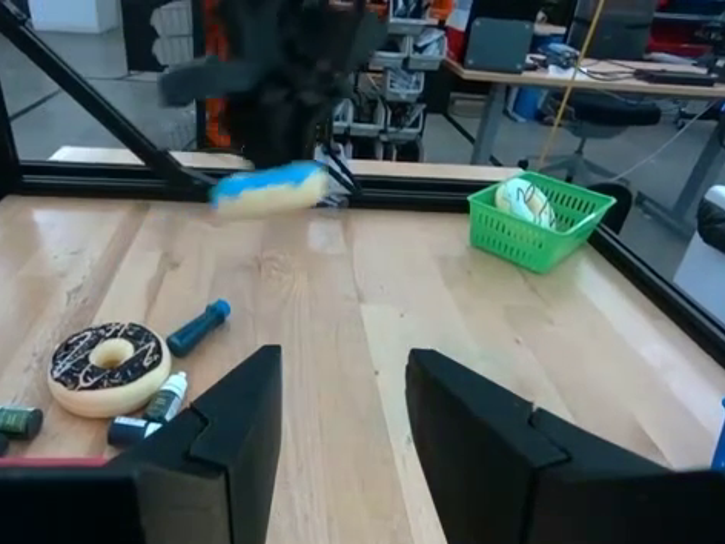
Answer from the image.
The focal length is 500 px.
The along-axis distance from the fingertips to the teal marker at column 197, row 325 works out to 10.5 inches.
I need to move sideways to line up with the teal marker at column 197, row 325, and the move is 3.5 inches to the left.
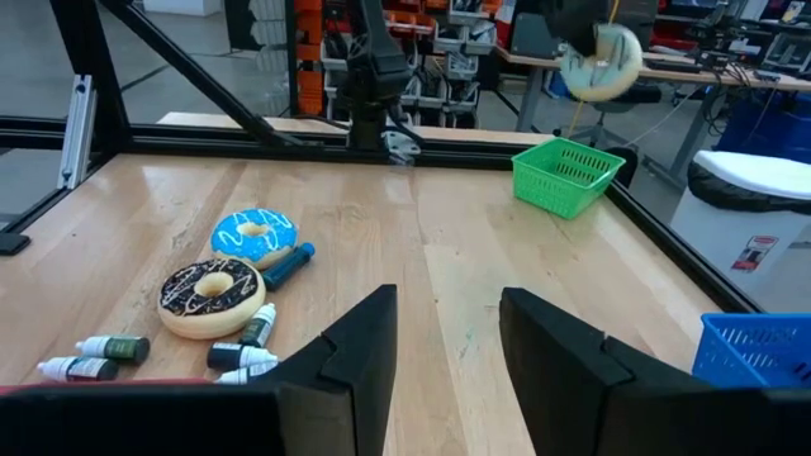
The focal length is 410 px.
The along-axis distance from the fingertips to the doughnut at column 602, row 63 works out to 15.4 inches.
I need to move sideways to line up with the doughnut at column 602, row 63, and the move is 8.1 inches to the right.
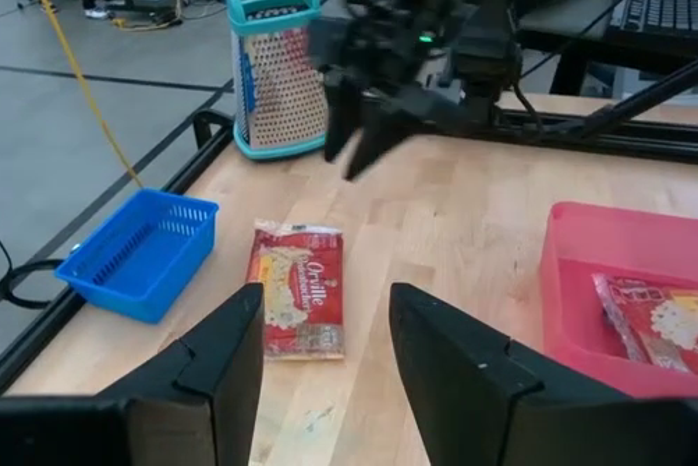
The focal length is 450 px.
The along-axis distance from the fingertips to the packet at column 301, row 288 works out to 12.2 inches.
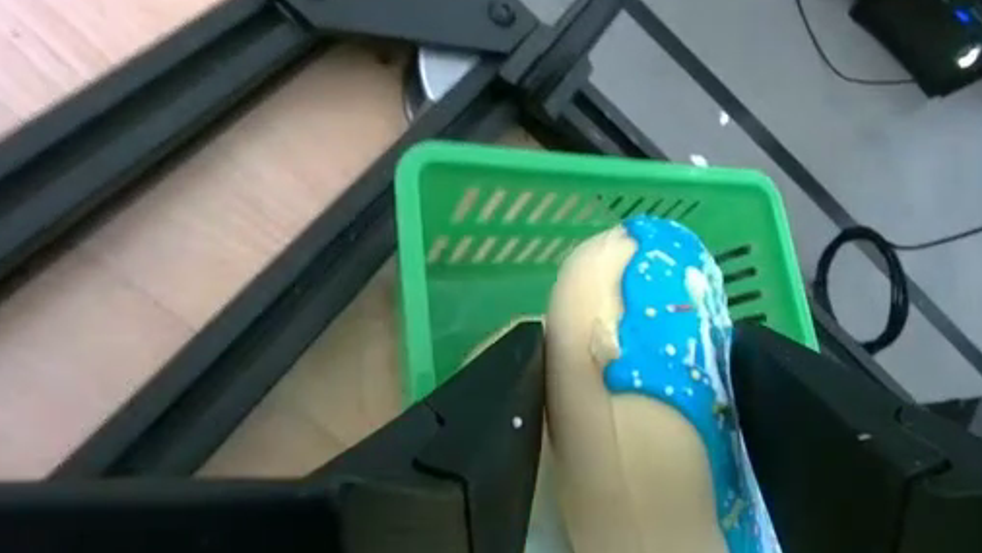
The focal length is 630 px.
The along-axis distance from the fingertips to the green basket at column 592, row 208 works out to 2.7 inches.
